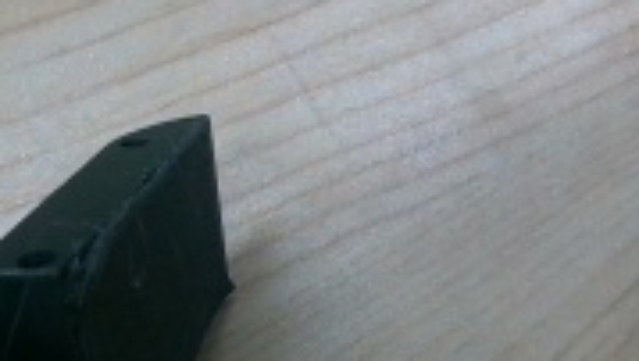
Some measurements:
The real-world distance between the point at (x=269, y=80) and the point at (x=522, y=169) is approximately 4.0 cm.
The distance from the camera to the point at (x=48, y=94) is 12.2 cm.
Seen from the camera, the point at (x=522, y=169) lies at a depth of 10.7 cm.
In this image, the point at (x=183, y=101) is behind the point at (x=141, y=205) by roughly 4.4 cm.
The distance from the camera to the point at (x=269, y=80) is 11.8 cm.
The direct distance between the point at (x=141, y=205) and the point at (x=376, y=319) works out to 3.9 cm.
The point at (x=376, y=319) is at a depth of 10.1 cm.
